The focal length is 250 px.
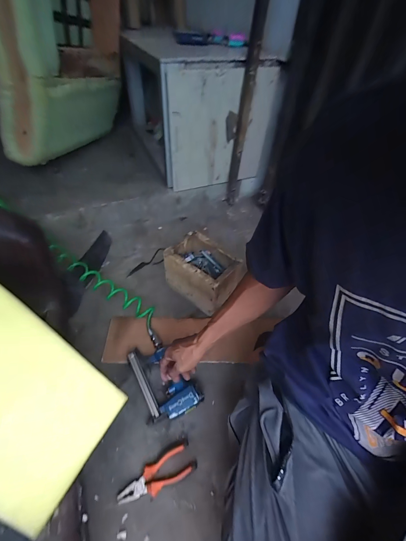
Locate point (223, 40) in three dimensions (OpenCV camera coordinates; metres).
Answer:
(0.089, -1.000, 1.070)

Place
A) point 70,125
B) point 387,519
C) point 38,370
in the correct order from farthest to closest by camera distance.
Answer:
point 70,125, point 38,370, point 387,519

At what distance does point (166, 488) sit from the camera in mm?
520

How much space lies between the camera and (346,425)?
36.0 centimetres

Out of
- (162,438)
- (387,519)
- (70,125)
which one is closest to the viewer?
(387,519)

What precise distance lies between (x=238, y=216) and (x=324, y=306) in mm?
875

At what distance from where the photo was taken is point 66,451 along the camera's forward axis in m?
0.40

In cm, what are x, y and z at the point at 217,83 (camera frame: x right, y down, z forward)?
(4.8, -61.9, 81.2)

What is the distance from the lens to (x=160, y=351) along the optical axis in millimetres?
661

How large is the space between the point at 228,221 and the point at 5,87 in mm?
874

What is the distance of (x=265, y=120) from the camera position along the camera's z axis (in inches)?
37.08

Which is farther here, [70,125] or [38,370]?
[70,125]

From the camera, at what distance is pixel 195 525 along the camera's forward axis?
1.603 feet

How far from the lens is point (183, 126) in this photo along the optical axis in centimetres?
83.2

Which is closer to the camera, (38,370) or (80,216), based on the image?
(38,370)

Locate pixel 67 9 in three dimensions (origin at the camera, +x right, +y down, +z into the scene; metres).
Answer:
(-0.441, -0.849, 0.800)

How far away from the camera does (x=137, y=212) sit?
3.203 ft

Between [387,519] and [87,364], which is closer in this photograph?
[387,519]

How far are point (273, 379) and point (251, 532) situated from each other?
19.9 centimetres

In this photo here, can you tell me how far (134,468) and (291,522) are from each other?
362 mm

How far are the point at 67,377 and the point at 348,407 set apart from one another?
45.8 centimetres

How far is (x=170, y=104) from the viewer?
769 mm

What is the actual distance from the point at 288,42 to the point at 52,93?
2.601 feet
